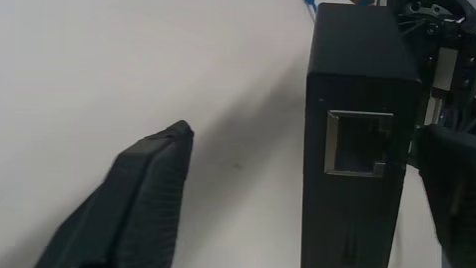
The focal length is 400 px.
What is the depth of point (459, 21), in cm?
15.7
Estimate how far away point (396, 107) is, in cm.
8.1
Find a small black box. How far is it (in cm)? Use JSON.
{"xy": [364, 86], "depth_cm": 8.2}
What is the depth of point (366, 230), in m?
0.09
